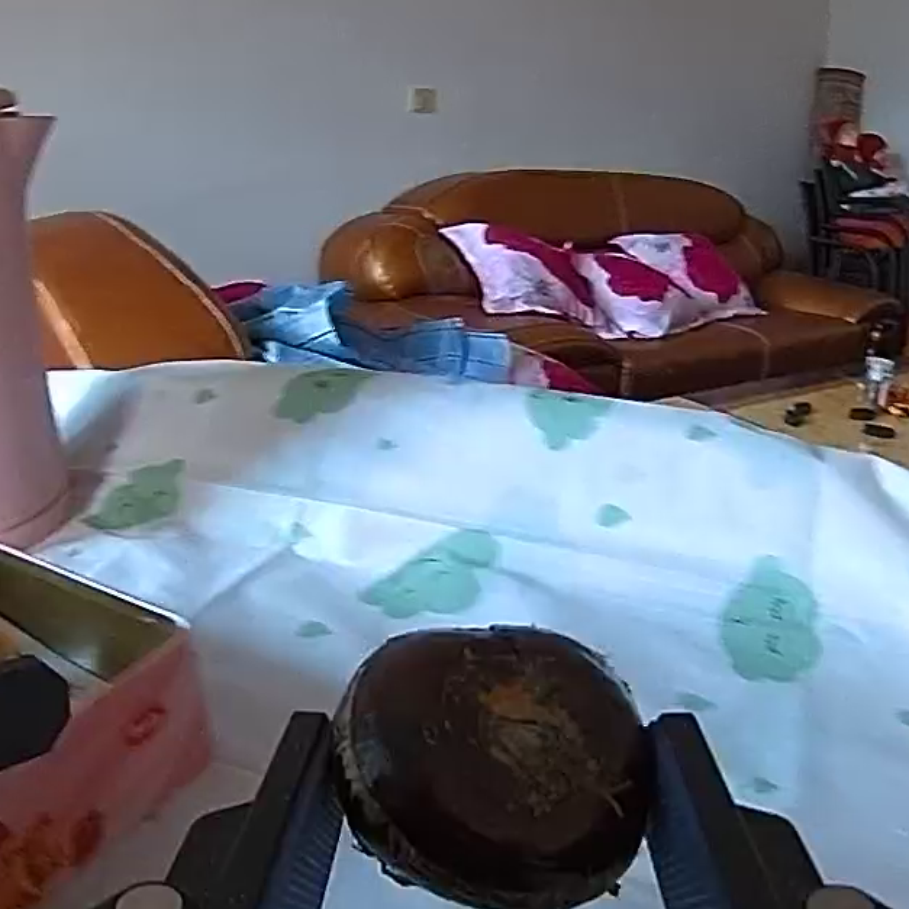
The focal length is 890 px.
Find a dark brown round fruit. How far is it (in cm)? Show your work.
Position in the image: (495, 761)
Opposite edges: (338, 777), (651, 767)
Size in pixels = √((651 - 338)² + (777 - 767)²) = 313 px
Physical size ≈ 3.9 cm
Distance = focal length · physical size / size in pixels = 890 · 3.9 / 313 = 11.1 cm
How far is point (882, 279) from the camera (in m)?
3.619
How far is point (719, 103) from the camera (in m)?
3.675
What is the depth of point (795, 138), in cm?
404.3
